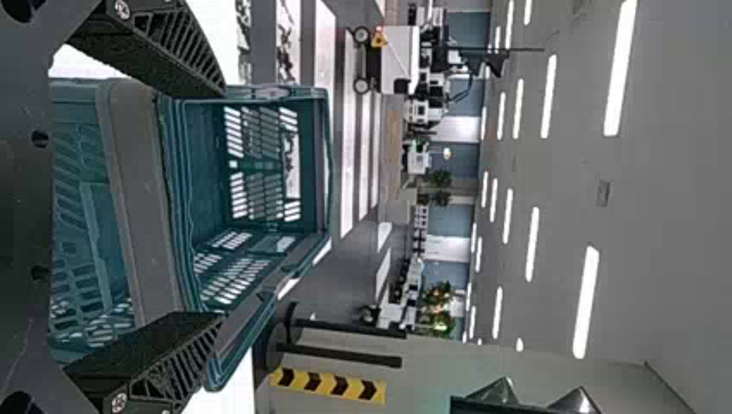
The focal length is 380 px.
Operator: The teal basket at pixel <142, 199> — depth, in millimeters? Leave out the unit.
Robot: 210
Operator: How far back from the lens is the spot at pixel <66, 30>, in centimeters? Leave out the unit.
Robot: 12.9
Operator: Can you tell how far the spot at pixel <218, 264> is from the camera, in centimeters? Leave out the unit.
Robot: 42.4
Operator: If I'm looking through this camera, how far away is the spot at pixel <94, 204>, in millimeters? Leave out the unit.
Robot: 231
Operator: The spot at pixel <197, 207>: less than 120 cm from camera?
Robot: Yep
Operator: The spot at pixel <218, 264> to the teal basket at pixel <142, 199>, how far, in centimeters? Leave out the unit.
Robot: 23.0
